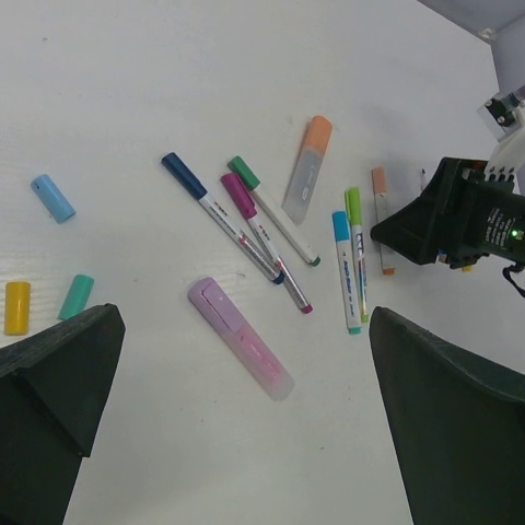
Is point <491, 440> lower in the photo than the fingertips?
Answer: yes
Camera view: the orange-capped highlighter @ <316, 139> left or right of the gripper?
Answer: right
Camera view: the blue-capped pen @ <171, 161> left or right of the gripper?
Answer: left
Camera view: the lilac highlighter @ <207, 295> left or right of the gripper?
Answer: left
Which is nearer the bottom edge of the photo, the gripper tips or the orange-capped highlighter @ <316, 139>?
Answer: the gripper tips
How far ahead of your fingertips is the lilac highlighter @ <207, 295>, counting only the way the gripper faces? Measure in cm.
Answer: 9.9
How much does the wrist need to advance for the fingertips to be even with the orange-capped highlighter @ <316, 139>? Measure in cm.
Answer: 27.4
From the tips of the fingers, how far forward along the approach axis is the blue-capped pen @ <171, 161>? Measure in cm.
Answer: 18.2
